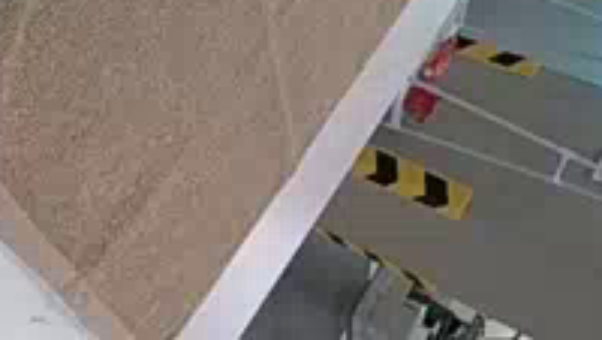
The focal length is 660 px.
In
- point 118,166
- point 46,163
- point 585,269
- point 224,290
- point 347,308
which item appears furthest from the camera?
point 347,308

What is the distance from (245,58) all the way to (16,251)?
18.1cm

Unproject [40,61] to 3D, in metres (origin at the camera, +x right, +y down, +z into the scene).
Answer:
(-0.106, -0.044, 0.253)

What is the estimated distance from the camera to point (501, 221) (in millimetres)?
2319

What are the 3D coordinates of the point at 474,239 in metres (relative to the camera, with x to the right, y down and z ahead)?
(0.595, 0.246, 2.464)

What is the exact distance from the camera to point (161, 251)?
40.0cm

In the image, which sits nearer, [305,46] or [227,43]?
[227,43]

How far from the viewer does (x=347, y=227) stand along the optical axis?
2944 mm

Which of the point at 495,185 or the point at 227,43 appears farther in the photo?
the point at 495,185

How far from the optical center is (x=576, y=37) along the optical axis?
8.590 feet

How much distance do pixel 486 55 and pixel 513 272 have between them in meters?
0.824

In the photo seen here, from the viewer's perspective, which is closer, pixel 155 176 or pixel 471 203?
pixel 155 176

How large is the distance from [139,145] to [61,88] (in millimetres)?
73

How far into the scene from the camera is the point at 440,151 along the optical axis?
2.444m

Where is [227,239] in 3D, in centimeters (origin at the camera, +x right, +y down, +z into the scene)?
(-5.5, 5.1, 48.0)

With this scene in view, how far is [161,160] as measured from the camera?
0.360 m

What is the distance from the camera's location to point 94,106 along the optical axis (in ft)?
0.961

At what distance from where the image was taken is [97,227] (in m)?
0.333

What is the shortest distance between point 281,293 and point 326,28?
3.628 m

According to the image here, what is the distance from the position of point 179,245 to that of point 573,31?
8.227 feet

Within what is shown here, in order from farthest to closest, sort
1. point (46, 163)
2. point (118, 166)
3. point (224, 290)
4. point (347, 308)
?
point (347, 308) → point (224, 290) → point (118, 166) → point (46, 163)

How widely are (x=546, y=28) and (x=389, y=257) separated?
1105mm

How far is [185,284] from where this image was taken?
0.446 metres
